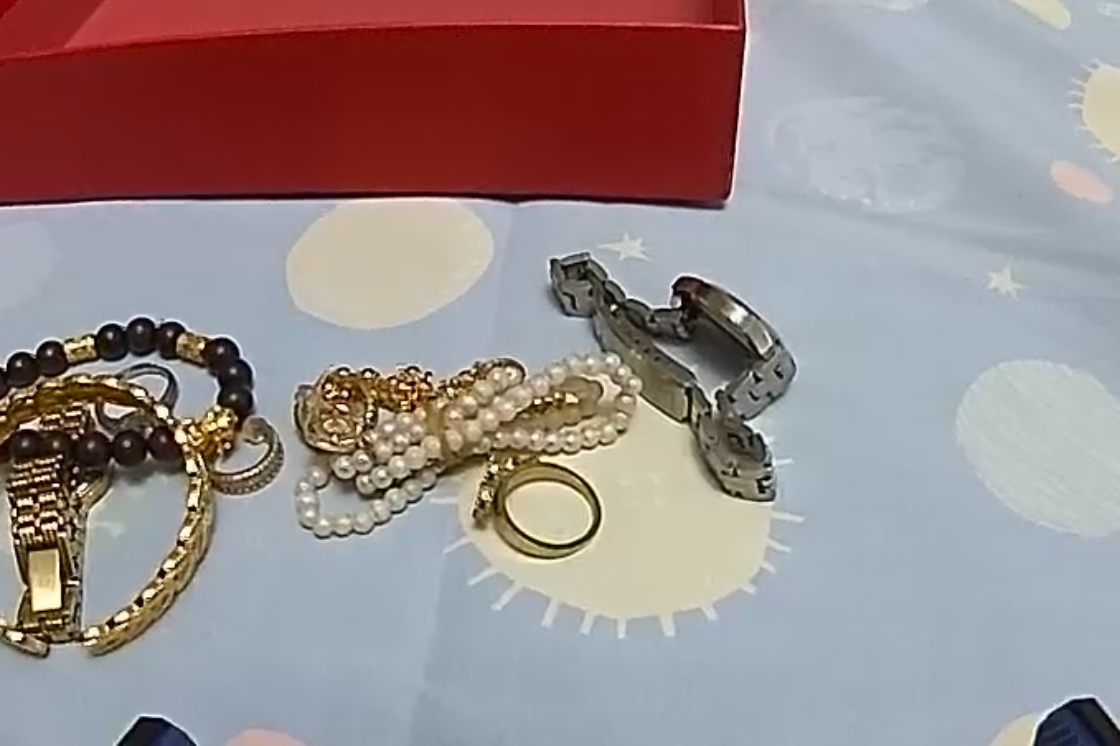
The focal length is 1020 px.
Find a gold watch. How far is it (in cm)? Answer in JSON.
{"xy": [51, 524], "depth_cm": 17.7}
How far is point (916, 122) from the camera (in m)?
0.276
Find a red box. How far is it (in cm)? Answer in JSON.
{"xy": [345, 124], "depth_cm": 23.7}
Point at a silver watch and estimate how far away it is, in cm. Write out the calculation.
Pixel: (691, 372)
Endpoints: (643, 396), (748, 305)
Apparent size = sqrt((748 - 643)**2 + (396 - 305)**2) = 139 px
True size ~ 2.9 cm
Distance from the camera = focal length * true size / apparent size = 1020 * 2.9 / 139 = 21.3 cm
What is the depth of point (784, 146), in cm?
27.1
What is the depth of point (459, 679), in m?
0.170
